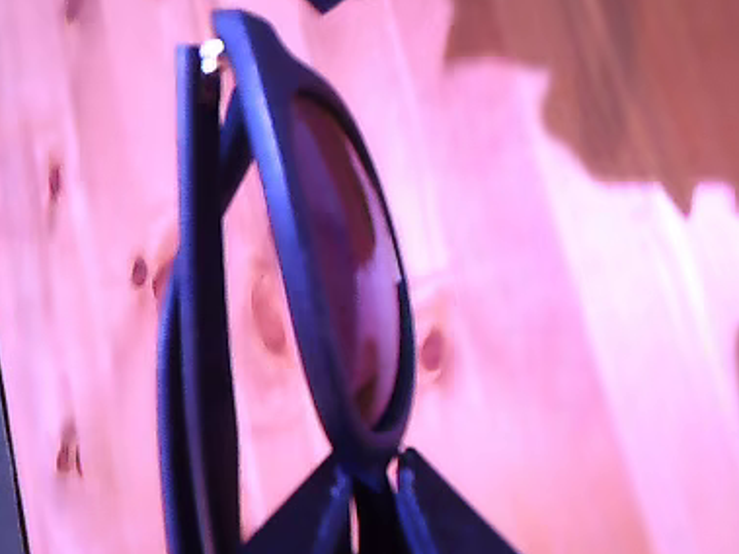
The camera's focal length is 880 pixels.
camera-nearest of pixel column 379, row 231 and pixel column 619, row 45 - pixel column 379, row 231
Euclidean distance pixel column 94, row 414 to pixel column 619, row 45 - 347 mm
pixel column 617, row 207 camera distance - 295 mm
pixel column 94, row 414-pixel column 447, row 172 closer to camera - pixel column 447, row 172
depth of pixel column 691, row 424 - 276 mm
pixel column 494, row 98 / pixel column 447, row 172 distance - 33 mm
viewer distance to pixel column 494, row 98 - 329 mm
